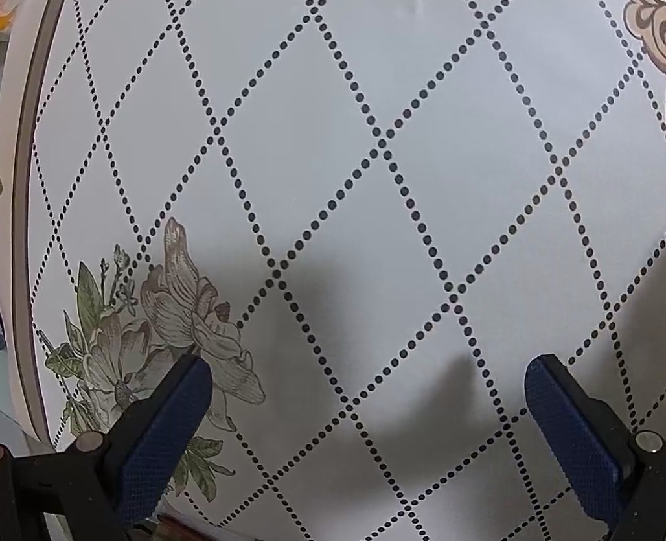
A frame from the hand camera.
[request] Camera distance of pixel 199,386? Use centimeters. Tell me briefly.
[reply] Roughly 10.8 centimeters from the viewpoint.
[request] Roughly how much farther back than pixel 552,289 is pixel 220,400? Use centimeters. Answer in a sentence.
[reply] It's 3.8 centimeters farther away.
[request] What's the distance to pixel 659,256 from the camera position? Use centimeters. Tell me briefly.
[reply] About 12.7 centimeters.
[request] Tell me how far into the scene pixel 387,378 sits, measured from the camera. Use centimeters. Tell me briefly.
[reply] 15.8 centimeters.
